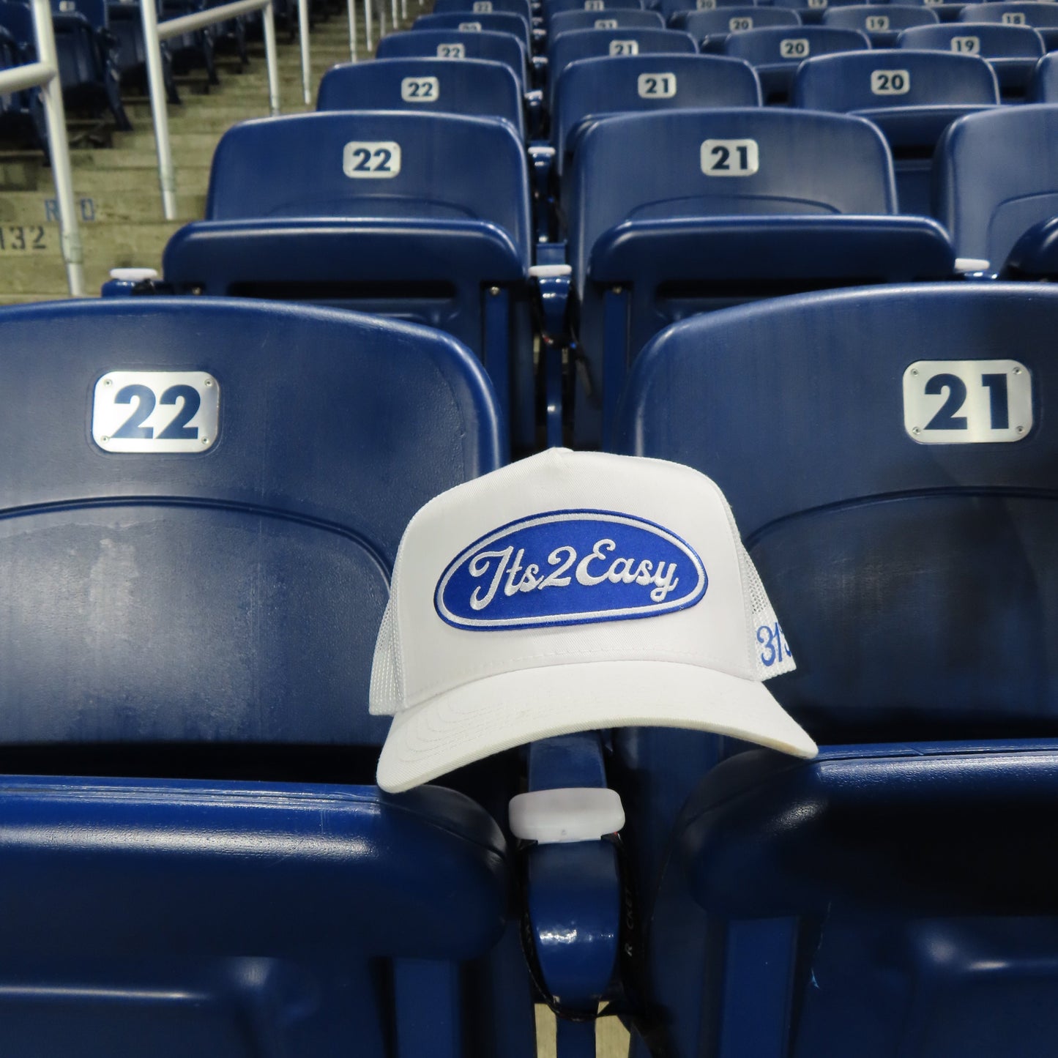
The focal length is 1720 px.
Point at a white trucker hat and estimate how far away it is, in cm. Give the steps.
Position in the image: (573, 617)
Opposite edges: (377, 642), (764, 591)
Apparent size = sqrt((764 - 377)^2 + (642 - 591)^2) = 390 px
True size: about 18.2 cm
Distance = focal length * true size / apparent size = 1720 * 18.2 / 390 = 80.3 cm
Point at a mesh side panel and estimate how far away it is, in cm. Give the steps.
Position in the image: (760, 616)
Opposite edges: (725, 501), (777, 675)
Apparent size = sqrt((777 - 725)^2 + (675 - 501)^2) = 182 px
True size: about 8.8 cm
Distance = focal length * true size / apparent size = 1720 * 8.8 / 182 = 83.2 cm
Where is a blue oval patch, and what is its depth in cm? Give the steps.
Position in the image: (570, 572)
Opposite edges: (438, 585), (701, 560)
Apparent size = sqrt((701 - 438)^2 + (585 - 560)^2) = 264 px
True size: about 12.3 cm
Distance = focal length * true size / apparent size = 1720 * 12.3 / 264 = 80.1 cm
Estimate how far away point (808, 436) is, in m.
1.017
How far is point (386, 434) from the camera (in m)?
0.998
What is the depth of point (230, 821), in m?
0.752
